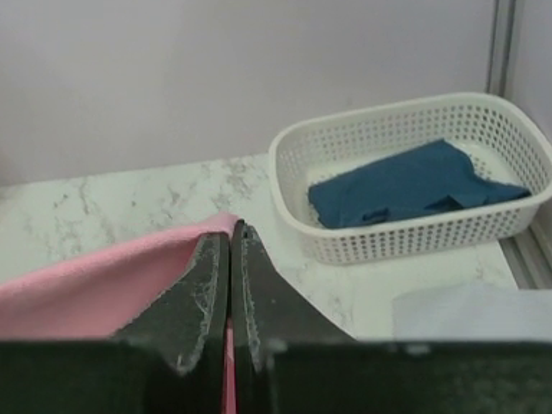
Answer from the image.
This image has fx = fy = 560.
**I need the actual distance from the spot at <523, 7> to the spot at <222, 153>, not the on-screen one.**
490 mm

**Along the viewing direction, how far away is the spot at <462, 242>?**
726 mm

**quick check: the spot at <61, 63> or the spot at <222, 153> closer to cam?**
the spot at <61, 63>

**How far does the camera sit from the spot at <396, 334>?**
661 mm

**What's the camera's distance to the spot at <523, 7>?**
728 mm

